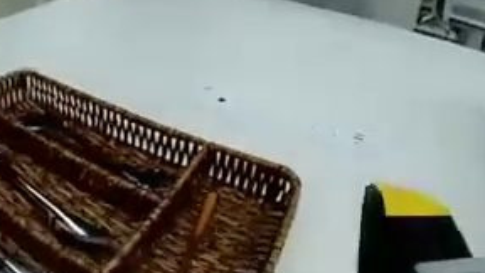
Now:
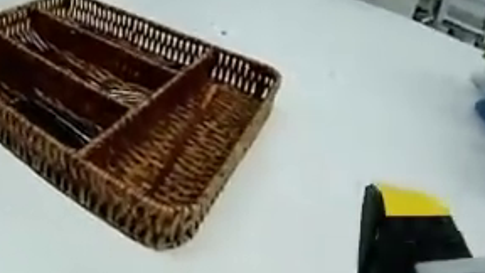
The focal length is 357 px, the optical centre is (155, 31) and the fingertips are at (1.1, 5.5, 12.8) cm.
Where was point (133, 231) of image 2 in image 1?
out of view
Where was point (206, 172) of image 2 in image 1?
out of view
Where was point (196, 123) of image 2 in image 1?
[190, 259]
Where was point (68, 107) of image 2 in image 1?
[21, 247]
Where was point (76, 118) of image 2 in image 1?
[32, 264]
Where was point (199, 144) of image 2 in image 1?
out of view
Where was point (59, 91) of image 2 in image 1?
[8, 230]
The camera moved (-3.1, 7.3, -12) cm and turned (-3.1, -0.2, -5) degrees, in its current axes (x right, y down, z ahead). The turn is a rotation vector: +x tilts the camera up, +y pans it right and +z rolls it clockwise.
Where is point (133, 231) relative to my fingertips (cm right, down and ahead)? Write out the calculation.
Match in image 1: out of view, so can't triangulate
Depth ≈ 23.8 cm
Right of the camera ≈ -1.6 cm
Down from the camera ≈ 15.1 cm
Offset = (right, down, depth) - fingertips = (-1.6, 15.1, 23.8) - (1.1, 5.5, 12.8) = (-2.7, 9.6, 11.0) cm
If I closed now, would that point be between the fingertips? no
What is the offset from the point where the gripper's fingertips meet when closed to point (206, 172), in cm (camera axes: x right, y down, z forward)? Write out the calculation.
Match in image 1: out of view, so can't triangulate
Depth ≈ 31.0 cm
Right of the camera ≈ 4.7 cm
Down from the camera ≈ 13.1 cm
Offset = (right, down, depth) - fingertips = (4.7, 13.1, 31.0) - (1.1, 5.5, 12.8) = (3.6, 7.6, 18.2) cm
If I closed now, would that point be between the fingertips? no
